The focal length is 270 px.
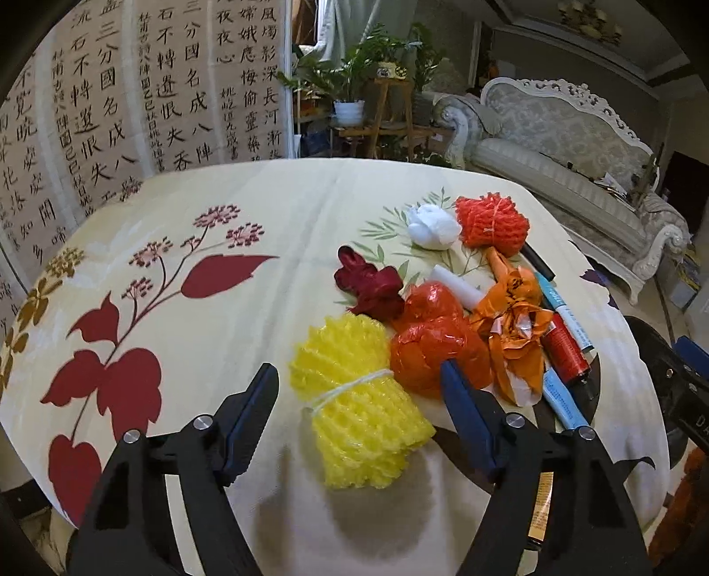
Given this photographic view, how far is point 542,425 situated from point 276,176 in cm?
40.9

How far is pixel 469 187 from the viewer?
355 mm

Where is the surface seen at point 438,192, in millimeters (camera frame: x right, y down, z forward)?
(105, -138, 330)

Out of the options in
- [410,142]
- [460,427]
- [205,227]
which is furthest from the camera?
[410,142]

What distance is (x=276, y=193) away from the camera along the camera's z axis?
308mm

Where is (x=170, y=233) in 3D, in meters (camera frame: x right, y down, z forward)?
(-0.215, -0.074, 0.250)

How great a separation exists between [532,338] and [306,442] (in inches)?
5.09

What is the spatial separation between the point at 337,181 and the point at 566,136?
2155 millimetres

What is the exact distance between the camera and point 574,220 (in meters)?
1.196

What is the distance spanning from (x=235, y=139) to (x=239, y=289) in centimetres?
96.9

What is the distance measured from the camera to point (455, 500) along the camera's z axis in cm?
10.2

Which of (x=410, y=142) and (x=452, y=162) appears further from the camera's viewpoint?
(x=452, y=162)

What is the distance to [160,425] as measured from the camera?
0.115 metres

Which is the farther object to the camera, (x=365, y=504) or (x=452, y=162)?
(x=452, y=162)

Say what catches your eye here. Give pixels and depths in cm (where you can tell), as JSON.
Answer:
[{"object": "red plastic wads", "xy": [436, 341], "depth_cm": 12.5}, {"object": "flowered tablecloth", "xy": [186, 208], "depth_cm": 29.0}, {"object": "dark red scrap", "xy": [372, 285], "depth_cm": 16.3}, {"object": "white wad", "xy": [432, 226], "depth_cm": 21.2}, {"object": "yellow foam net", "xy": [359, 403]}, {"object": "orange-red foam net", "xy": [492, 222]}]

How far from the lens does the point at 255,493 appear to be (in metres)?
0.100

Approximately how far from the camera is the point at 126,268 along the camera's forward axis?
0.206 m

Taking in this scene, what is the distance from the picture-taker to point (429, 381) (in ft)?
0.423
